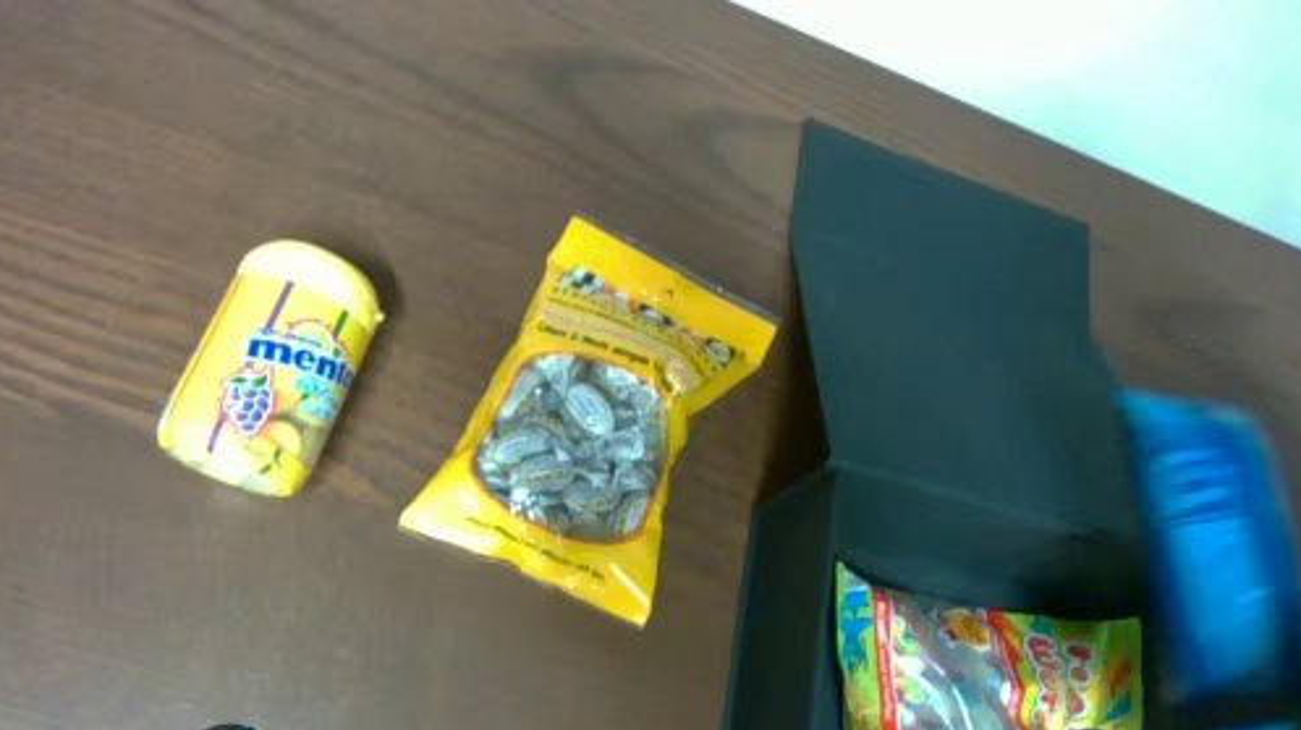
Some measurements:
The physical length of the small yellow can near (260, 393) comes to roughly 9.5 cm.
